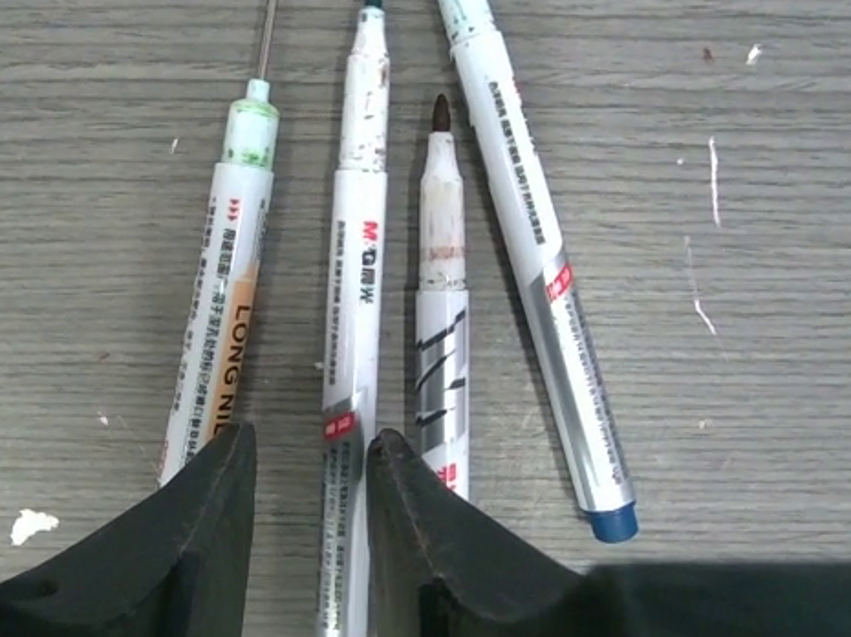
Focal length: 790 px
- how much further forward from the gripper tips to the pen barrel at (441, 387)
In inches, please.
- Approx. 0.3 inches
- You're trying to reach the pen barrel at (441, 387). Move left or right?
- Right
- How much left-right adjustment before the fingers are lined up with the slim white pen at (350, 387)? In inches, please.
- Right by 0.3 inches
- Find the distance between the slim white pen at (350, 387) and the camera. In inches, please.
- Approx. 5.9 inches
